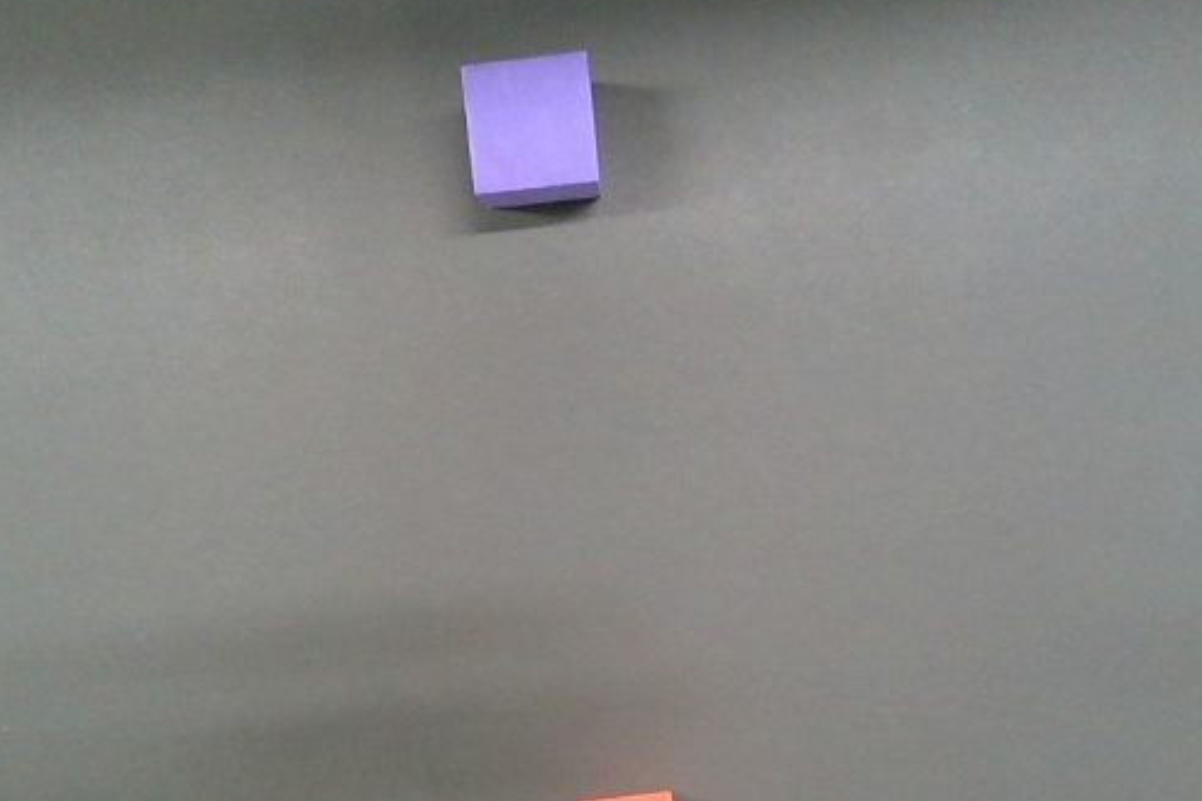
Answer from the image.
**Would the purple block go between two walls 5 cm apart? (Y/N)**
N

**What's the depth to the purple block?**
Looks like 44.5 cm.

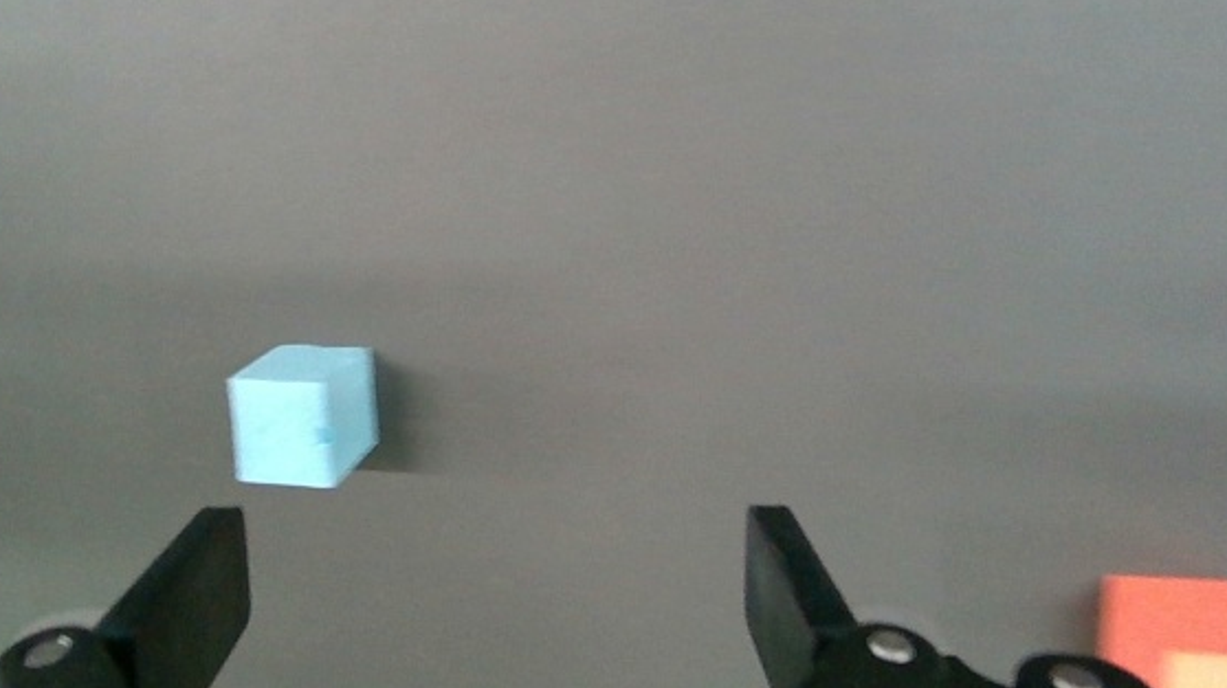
**Would the blue block located at x=302, y=398 go between two walls 3.3 cm apart? (Y/N)**
N

**What's the depth to the orange block located at x=1168, y=627?**
Looks like 41.3 cm.

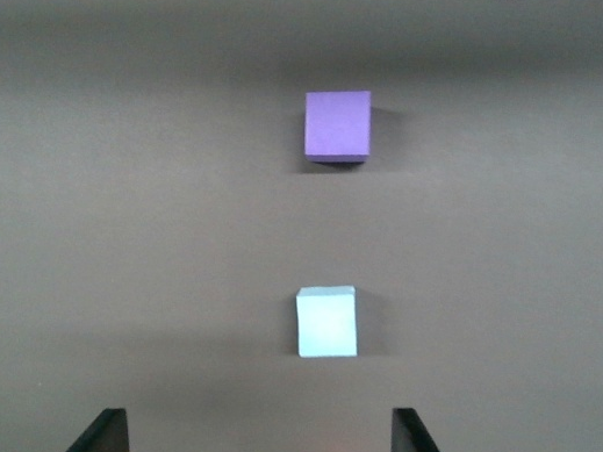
**What's the depth to the blue block located at x=328, y=332?**
Looks like 43.6 cm.

